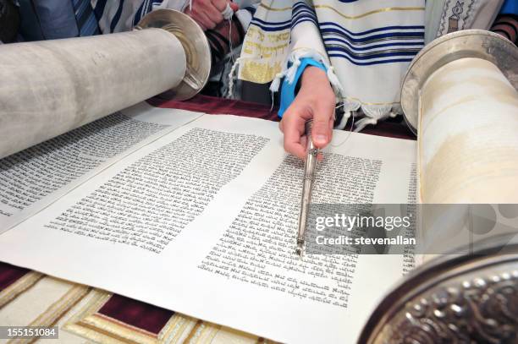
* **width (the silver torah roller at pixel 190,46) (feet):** 0.7
